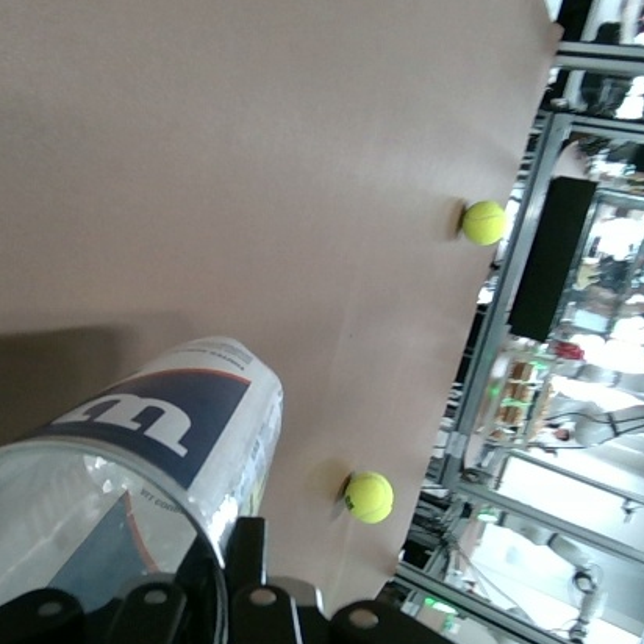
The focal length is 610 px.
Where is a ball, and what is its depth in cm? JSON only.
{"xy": [368, 488], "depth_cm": 81.3}
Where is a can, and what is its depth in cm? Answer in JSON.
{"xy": [94, 504], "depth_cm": 19.3}
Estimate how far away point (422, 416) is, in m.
1.173
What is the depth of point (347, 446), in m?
0.785
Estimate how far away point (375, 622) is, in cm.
10.8
